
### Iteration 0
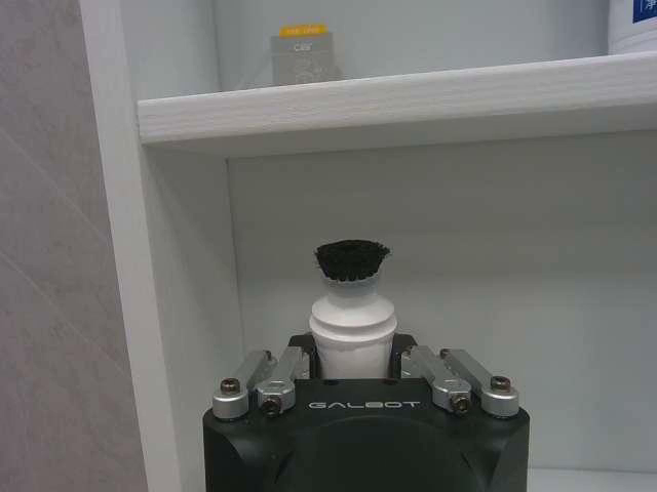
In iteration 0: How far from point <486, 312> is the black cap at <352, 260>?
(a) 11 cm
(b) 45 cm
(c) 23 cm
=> (a)

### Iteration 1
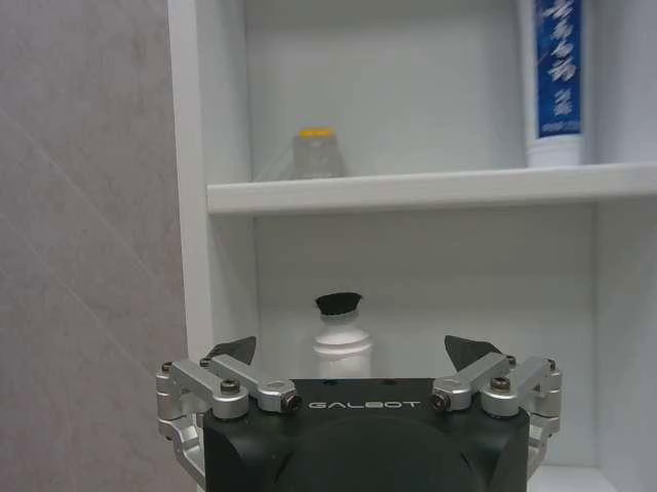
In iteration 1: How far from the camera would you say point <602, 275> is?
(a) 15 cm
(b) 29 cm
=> (b)
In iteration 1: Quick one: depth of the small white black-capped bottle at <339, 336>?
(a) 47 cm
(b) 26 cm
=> (b)
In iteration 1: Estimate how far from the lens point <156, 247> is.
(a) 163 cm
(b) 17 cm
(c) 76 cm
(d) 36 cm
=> (d)
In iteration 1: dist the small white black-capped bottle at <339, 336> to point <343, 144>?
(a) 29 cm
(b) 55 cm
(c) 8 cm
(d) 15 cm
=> (d)
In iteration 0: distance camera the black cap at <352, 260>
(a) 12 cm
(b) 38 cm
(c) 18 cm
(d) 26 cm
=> (c)
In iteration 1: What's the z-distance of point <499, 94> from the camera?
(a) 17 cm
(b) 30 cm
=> (b)
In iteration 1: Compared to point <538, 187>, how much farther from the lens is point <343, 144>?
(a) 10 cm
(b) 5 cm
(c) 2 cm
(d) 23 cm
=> (a)
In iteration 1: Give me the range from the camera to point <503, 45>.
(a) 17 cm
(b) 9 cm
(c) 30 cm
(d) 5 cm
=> (c)
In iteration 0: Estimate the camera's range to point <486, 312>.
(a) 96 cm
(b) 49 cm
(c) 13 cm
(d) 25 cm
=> (d)
